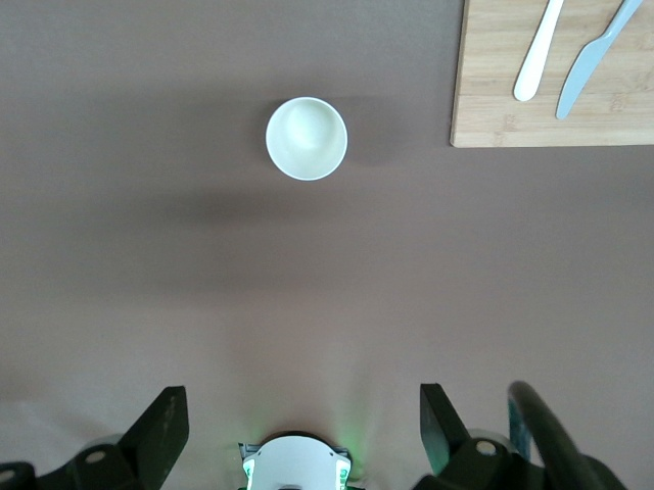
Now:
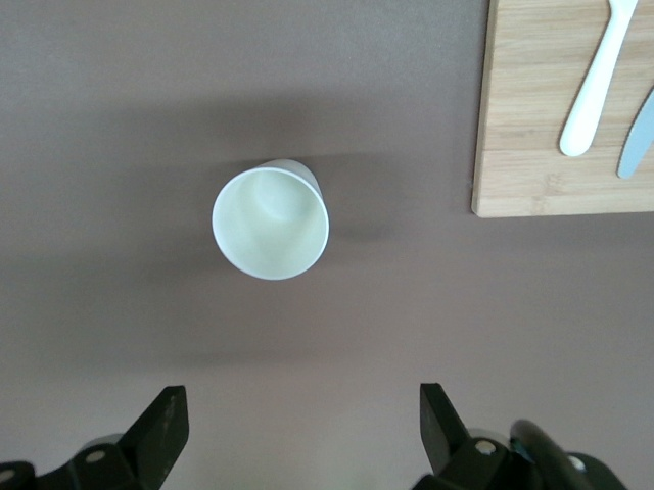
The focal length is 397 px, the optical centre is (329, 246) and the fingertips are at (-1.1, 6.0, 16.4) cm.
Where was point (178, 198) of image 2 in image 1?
[232, 126]
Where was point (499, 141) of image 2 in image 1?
[470, 88]
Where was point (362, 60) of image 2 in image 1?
[372, 25]
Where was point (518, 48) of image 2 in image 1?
[485, 18]
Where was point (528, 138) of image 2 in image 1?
[492, 86]
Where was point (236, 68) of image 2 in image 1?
[280, 28]
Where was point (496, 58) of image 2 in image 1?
[469, 25]
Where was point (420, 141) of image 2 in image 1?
[413, 87]
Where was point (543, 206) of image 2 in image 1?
[502, 140]
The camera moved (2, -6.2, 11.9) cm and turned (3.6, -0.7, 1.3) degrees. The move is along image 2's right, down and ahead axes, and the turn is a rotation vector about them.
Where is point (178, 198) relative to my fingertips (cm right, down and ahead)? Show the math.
Match in image 1: (232, 126)
Lens distortion: small
Without the rotation = (232, 126) rotated by (-3.6, 0.7, -1.3) degrees = (236, 155)
Parallax in x = 236 - 178 = 58 px
Pixels from centre = 236 - 329 = -93 px
Depth = (focal length × move right - pixels from centre × move ahead) / parallax = (397 × 2 - (-93) × 11.9) / 58 = (794 - (-1106.7)) / 58 = 1900.7 / 58 = 32.8 cm
Right of the camera = (x - centre x) × depth / focal length = (178 - 329) × 32.8 / 397 = -12.5 cm
Down from the camera = (y - centre y) × depth / focal length = (198 - 246) × 32.8 / 397 = -4.0 cm
Offset = (right, down, depth) - fingertips = (-12.5, -4.0, 32.8) - (-1.1, 6.0, 16.4) = (-11.4, -10.0, 16.4) cm
Between the fingers? no
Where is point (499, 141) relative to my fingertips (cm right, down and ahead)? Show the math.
Match in image 1: (470, 88)
Lens distortion: small
Without the rotation = (470, 88) rotated by (-3.6, 0.7, -1.3) degrees = (469, 112)
Parallax in x = 469 - 499 = -30 px
Pixels from centre = 469 - 329 = 140 px
Depth = (focal length × move right - pixels from centre × move ahead) / parallax = (397 × 2 - 140 × 11.9) / (-30) = (794 - 1666) / (-30) = -872 / (-30) = 29.1 cm
Right of the camera = (x - centre x) × depth / focal length = (499 - 329) × 29.1 / 397 = 12.5 cm
Down from the camera = (y - centre y) × depth / focal length = (141 - 246) × 29.1 / 397 = -7.7 cm
Offset = (right, down, depth) - fingertips = (12.5, -7.7, 29.1) - (-1.1, 6.0, 16.4) = (13.6, -13.7, 12.7) cm
Between the fingers? no
